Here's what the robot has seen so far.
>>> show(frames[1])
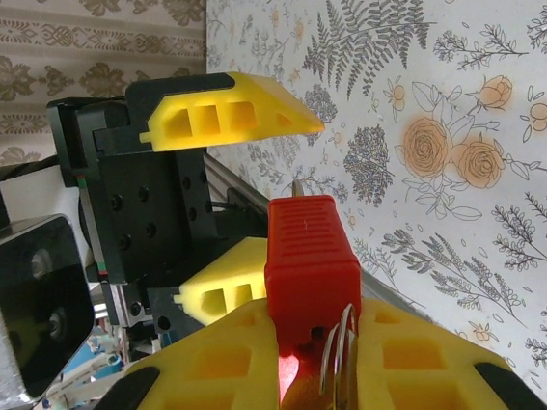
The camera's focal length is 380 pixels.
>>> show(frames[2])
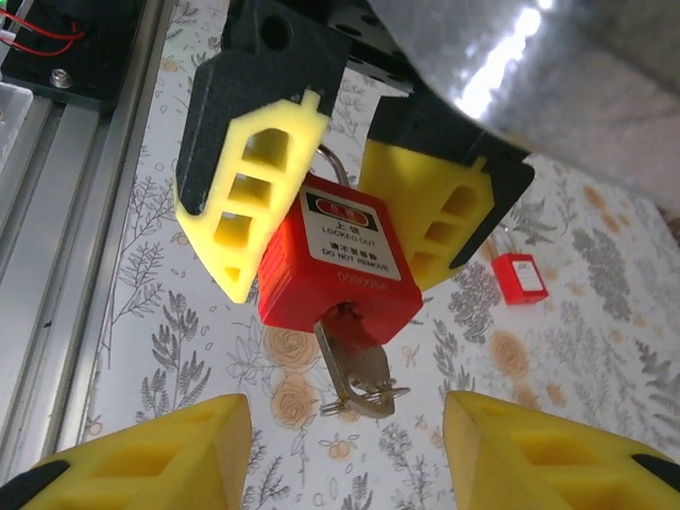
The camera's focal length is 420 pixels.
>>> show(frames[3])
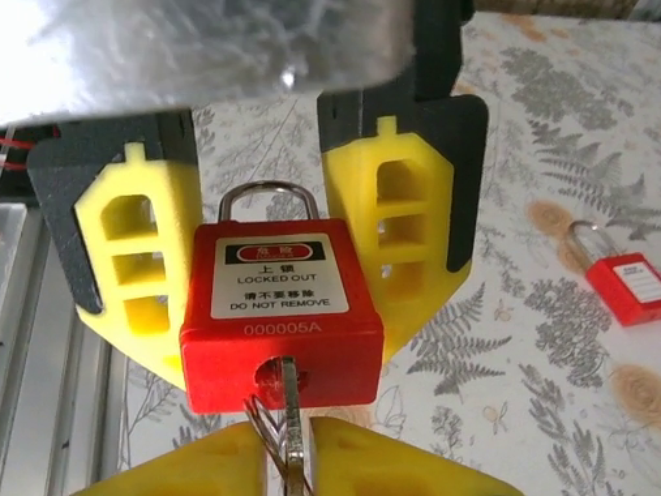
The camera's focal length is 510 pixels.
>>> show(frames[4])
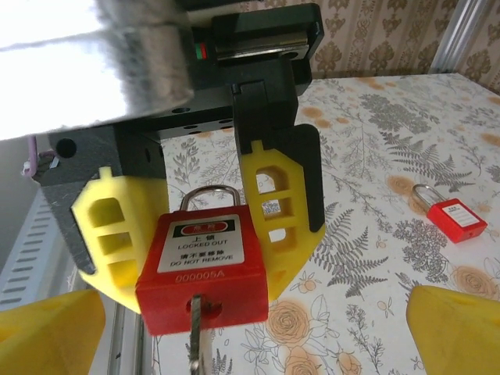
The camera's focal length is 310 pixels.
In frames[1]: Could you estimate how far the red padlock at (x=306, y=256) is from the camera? roughly 8.2 cm
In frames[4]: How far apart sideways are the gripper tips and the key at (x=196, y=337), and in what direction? 1.6 cm to the left
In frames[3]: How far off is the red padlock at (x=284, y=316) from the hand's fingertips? roughly 2.3 cm
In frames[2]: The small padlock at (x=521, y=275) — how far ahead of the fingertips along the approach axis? roughly 26.7 cm
